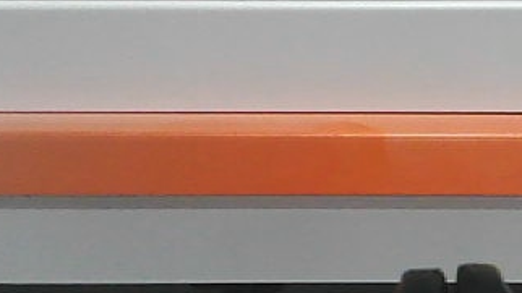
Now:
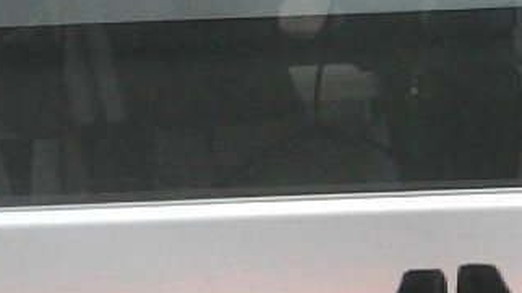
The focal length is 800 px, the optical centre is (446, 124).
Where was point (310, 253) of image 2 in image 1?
[306, 57]
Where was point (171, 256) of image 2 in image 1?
[175, 55]
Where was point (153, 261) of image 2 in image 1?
[158, 60]
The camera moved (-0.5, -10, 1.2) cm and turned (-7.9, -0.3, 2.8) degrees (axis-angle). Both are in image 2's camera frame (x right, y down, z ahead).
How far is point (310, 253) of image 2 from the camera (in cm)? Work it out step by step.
Same point in image 1: (306, 57)
Lens distortion: small
Corrected for the turn = (306, 57) rotated by (7.9, 0.3, -2.8) degrees = (302, -49)
Disparity in y = -49 − 253 = -302 px
Pixels from centre = -49 − 124 = -173 px
Depth = (focal length × move down − pixels from centre × move ahead) / disparity = (800 × (-10) − (-173) × 1.2) / (-302) = (-8000 − (-207.6)) / (-302) = -7792.4 / (-302) = 25.8 cm
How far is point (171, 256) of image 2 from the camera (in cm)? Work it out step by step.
Same point in image 1: (175, 55)
Lens distortion: small
Corrected for the turn = (175, 55) rotated by (7.9, 0.3, -2.8) degrees = (168, -44)
Disparity in y = -44 − 256 = -300 px
Pixels from centre = -44 − 124 = -168 px
Depth = (focal length × move down − pixels from centre × move ahead) / disparity = (800 × (-10) − (-168) × 1.2) / (-300) = (-8000 − (-201.6)) / (-300) = -7798.4 / (-300) = 26.0 cm
